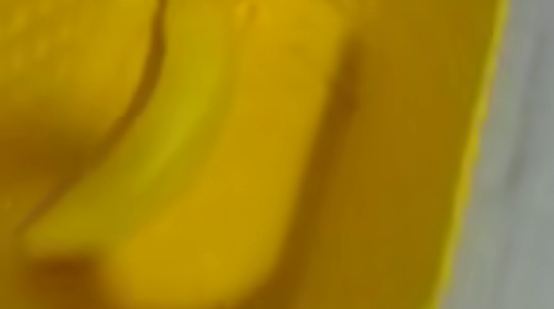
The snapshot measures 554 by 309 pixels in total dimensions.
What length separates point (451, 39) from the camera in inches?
11.26

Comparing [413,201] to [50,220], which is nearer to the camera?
[413,201]

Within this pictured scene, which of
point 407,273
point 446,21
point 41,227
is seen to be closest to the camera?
point 407,273

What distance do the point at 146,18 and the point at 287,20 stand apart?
73 millimetres

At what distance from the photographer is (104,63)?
35.8 cm

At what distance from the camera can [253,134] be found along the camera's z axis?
0.357 metres

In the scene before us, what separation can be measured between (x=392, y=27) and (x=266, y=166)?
0.295 feet

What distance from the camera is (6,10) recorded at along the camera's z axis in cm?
28.4

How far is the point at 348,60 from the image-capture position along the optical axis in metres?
0.371

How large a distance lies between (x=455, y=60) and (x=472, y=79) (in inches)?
0.97

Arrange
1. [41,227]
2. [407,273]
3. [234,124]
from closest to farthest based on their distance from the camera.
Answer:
[407,273]
[41,227]
[234,124]

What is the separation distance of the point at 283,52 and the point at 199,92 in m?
0.048

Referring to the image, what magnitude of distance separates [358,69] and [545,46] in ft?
0.384

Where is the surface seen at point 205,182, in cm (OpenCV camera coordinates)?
(-3.4, 1.3, 34.7)

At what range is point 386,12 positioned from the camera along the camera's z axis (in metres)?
0.350

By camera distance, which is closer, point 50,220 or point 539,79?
point 50,220

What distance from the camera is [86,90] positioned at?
0.350 m

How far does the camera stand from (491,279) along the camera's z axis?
0.350m

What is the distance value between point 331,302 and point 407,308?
68mm

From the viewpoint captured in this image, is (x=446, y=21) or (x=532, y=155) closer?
(x=446, y=21)

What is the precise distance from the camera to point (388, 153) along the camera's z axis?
0.982ft

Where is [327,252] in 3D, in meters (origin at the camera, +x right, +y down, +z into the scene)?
(0.022, 0.043, 0.318)

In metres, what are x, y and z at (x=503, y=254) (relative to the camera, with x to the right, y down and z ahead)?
(0.113, 0.049, 0.355)
